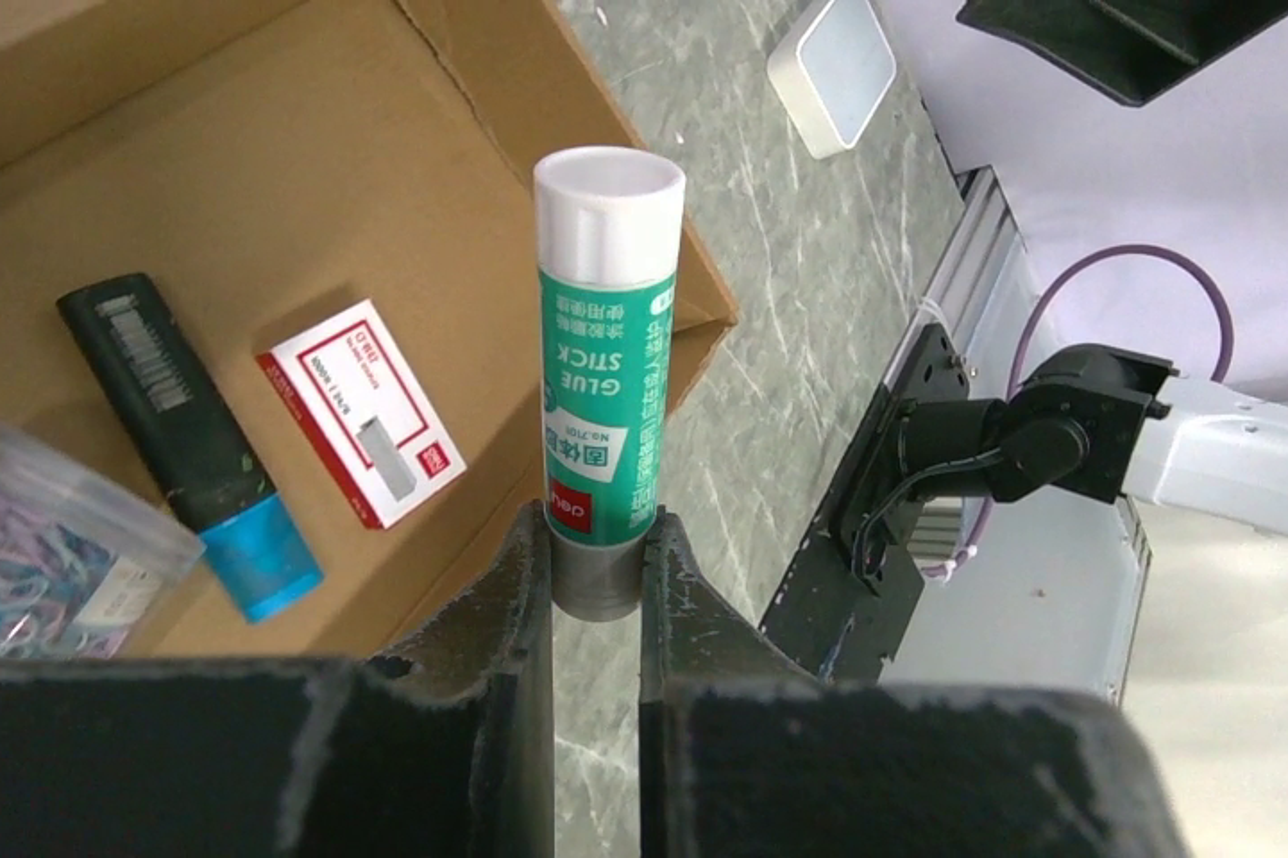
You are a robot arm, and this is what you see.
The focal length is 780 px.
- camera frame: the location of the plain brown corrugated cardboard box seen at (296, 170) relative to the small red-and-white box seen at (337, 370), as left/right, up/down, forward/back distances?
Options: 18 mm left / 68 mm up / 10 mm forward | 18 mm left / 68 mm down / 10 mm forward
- 18 mm left / 68 mm up / 10 mm forward
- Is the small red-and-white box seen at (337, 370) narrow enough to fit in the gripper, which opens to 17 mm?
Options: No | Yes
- No
